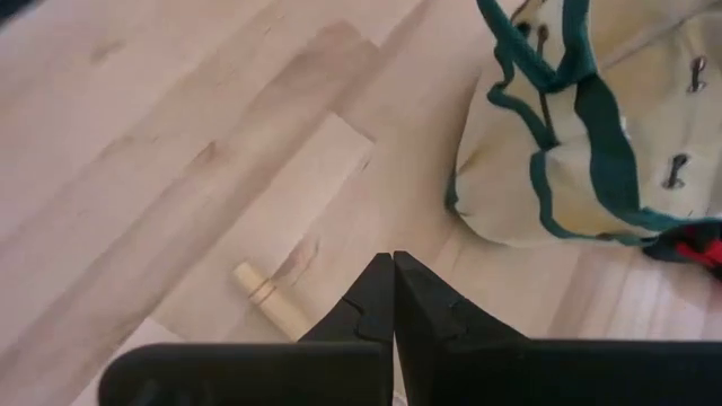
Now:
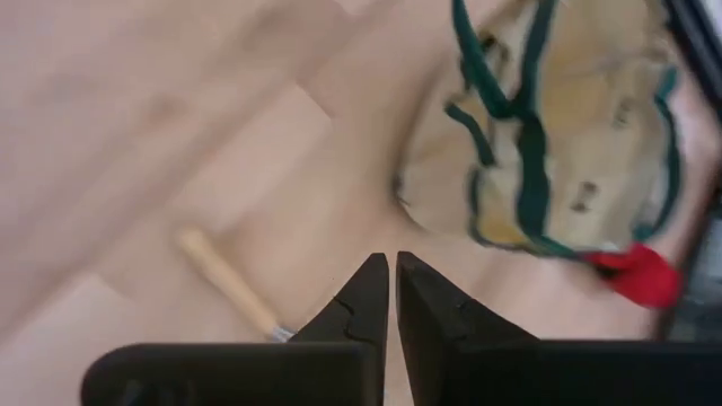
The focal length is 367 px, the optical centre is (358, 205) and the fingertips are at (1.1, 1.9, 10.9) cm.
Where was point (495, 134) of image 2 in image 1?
[551, 112]
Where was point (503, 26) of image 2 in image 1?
[535, 7]
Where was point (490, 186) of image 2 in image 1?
[557, 168]
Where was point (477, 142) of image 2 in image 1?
[531, 126]
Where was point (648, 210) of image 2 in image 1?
out of view
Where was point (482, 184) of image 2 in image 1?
[547, 168]
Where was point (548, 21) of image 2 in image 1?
out of view
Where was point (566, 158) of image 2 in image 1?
[640, 137]
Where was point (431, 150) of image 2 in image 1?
[480, 148]
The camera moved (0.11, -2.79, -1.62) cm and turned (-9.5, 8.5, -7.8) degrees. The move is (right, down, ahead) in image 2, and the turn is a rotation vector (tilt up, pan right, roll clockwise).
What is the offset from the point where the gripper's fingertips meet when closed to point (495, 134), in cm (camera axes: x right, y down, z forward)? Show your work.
Match in image 1: (551, 112)
Lens distortion: small
Corrected for the turn = (551, 112) rotated by (9.5, -8.5, 7.8) degrees = (508, 76)
Disparity in y = 76 - 134 = -58 px
Pixels from centre = 76 - 205 = -129 px
Depth = (focal length · move down - pixels from centre · move ahead) / disparity = (367 · (-2.79) - (-129) · (-1.62)) / (-58) = (-1023.93 - 208.98) / (-58) = -1232.91 / (-58) = 21.3 cm
Right of the camera = (x - centre x) · depth / focal length = (495 - 358) · 21.3 / 367 = 8.0 cm
Down from the camera = (y - centre y) · depth / focal length = (134 - 205) · 21.3 / 367 = -4.1 cm
From the fingertips = (right, down, depth) - fingertips = (8.0, -4.1, 21.3) - (1.1, 1.9, 10.9) = (6.9, -6.0, 10.4) cm
Is that point where the fingertips would close? no
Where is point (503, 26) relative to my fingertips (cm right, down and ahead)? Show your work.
Match in image 1: (535, 7)
Lens distortion: small
Corrected for the turn = (535, 7) rotated by (9.5, -8.5, 7.8) degrees = (516, -38)
Disparity in y = -38 - 26 = -64 px
Pixels from centre = -38 - 205 = -243 px
Depth = (focal length · move down - pixels from centre · move ahead) / disparity = (367 · (-2.79) - (-243) · (-1.62)) / (-64) = (-1023.93 - 393.66) / (-64) = -1417.59 / (-64) = 22.1 cm
Right of the camera ≈ 8.8 cm
Down from the camera ≈ -10.9 cm
From the fingertips = (right, down, depth) - fingertips = (8.8, -10.9, 22.1) - (1.1, 1.9, 10.9) = (7.7, -12.8, 11.2) cm
Is that point where the fingertips would close? no
